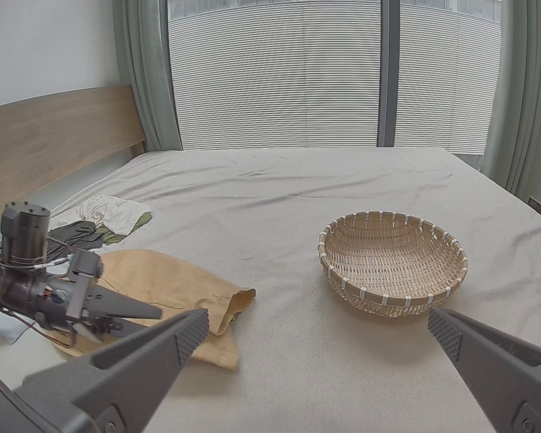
(1) Which one is deeper in the image, the point at (304, 48) or the point at (133, 185)? Tell me briefly.
Solution: The point at (304, 48) is further away.
(2) Which one is deeper in the image, the point at (339, 290) or the point at (176, 152)? Tell me briefly.
Solution: The point at (176, 152) is further away.
(3) Which one is deeper in the image, the point at (179, 295) or the point at (136, 21)? Tell me briefly.
Solution: The point at (136, 21) is further away.
(4) What is the distance between the camera and the point at (251, 79)? Answer in mm. Tell me briefly.
Solution: About 1333 millimetres from the camera.
(5) I want to know how far the point at (304, 48) is from the point at (179, 295). Answer in mm. Tell me briefly.
Solution: Looks like 1399 millimetres.
(6) dist the point at (251, 79) to the point at (176, 152)? Answer in mm. Tell me briefly.
Solution: It comes to 662 millimetres.
